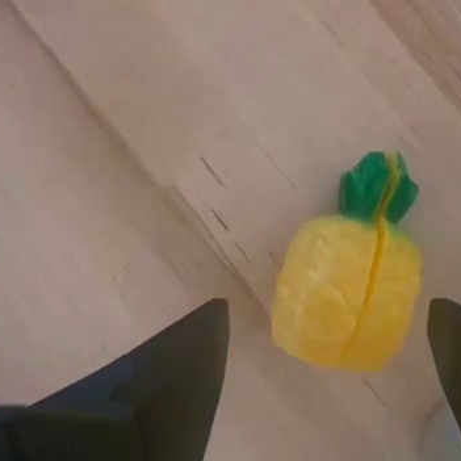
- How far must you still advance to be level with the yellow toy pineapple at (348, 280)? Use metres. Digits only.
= 0.023
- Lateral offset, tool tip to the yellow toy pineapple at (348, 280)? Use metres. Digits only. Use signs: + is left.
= -0.006
